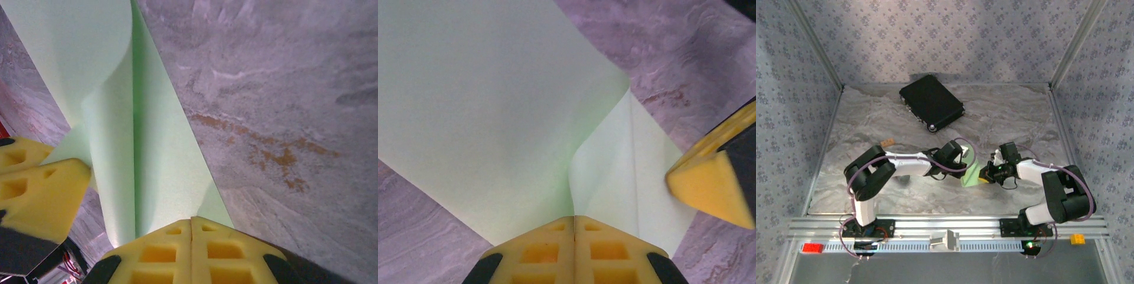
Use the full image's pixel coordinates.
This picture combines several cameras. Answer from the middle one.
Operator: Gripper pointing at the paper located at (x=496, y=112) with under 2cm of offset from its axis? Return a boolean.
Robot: false
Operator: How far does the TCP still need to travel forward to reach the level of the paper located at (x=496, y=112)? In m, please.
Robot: 0.023
